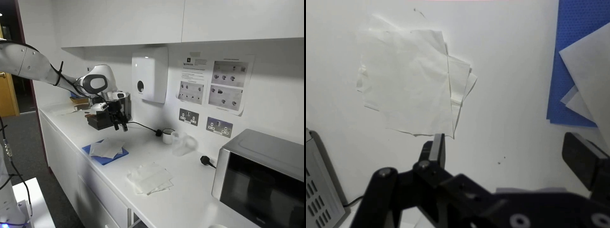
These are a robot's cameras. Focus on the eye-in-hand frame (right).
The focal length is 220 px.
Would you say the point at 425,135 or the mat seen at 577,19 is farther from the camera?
The point at 425,135, by depth.
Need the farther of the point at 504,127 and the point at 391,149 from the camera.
The point at 391,149 lies farther out.
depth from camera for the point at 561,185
Close to 40.0 centimeters.
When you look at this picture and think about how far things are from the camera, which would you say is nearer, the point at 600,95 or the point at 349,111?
Looks like the point at 600,95.
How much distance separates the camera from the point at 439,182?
Approximately 9.8 centimeters.
